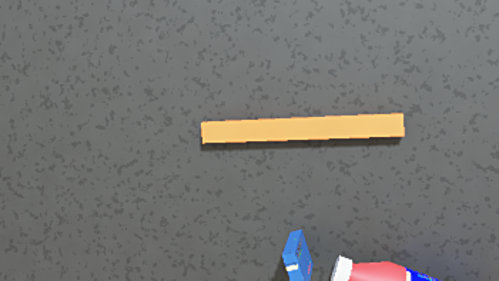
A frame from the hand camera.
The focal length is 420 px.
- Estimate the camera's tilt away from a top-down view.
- 15°
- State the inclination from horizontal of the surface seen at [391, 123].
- 1°
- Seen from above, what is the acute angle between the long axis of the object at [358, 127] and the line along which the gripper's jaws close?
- 3°
